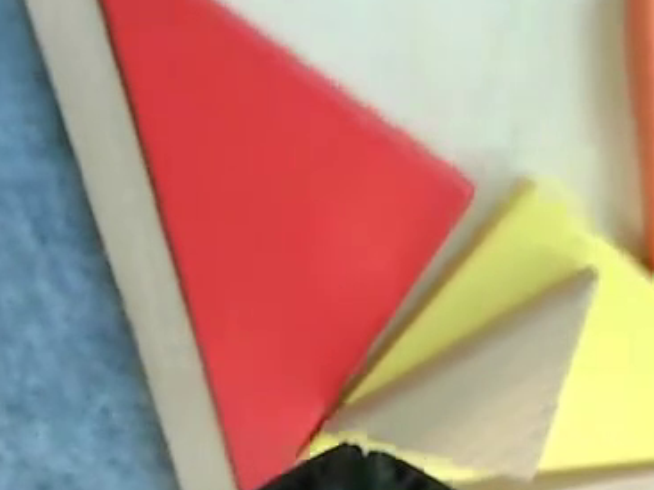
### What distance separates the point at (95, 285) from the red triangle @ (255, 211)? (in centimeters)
Best guess: 3.4 cm.

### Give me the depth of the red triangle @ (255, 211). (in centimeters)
12.7 cm, roughly.

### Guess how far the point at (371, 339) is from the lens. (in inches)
5.1 in, roughly.

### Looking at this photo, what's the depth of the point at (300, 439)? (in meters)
Depth: 0.134 m.

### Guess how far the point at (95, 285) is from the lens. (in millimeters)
Around 142 mm.

